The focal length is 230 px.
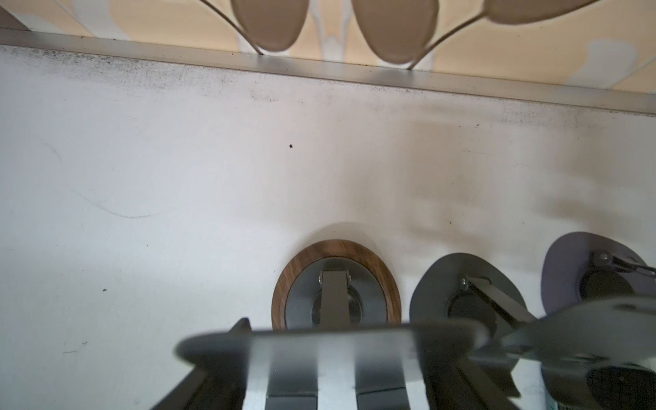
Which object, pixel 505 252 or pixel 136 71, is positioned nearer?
pixel 505 252

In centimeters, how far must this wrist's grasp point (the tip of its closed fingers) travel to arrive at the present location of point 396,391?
4.7

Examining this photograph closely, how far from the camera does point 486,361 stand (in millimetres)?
116

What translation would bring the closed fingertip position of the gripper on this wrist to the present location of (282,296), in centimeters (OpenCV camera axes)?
(-3.9, 1.8, 7.8)

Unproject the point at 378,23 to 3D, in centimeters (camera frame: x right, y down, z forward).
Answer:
(3.7, -14.4, 20.1)

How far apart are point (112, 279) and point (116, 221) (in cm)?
4.6

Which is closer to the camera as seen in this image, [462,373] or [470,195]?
[462,373]

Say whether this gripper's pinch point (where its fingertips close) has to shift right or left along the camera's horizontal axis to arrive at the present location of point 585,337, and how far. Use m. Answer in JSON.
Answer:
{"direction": "right", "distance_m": 0.093}

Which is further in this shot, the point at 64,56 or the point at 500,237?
the point at 64,56

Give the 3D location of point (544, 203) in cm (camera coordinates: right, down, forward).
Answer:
(17.1, 0.3, 18.9)

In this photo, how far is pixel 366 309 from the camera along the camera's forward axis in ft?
0.545

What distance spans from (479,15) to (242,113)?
215 millimetres

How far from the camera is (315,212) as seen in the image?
0.635 ft

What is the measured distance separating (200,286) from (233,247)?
0.038 m

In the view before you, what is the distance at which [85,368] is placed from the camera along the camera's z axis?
0.174 meters

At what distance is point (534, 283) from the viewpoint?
17.6 cm

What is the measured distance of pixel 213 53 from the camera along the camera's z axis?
249 mm

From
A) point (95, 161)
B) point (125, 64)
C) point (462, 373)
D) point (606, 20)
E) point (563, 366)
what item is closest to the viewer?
point (462, 373)

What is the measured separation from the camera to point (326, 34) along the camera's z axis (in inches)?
8.54

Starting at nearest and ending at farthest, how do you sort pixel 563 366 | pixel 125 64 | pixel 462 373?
pixel 462 373 < pixel 563 366 < pixel 125 64

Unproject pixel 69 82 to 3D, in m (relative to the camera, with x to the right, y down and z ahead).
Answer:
(-0.267, -0.109, 0.230)

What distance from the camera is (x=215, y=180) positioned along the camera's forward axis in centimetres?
20.3

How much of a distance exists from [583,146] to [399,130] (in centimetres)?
15.7

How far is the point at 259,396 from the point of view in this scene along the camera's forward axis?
165 millimetres

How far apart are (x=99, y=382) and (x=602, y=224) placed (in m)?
0.405

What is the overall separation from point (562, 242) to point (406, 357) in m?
0.198

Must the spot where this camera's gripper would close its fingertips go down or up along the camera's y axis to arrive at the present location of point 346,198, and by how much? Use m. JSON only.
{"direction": "up", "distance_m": 0.051}
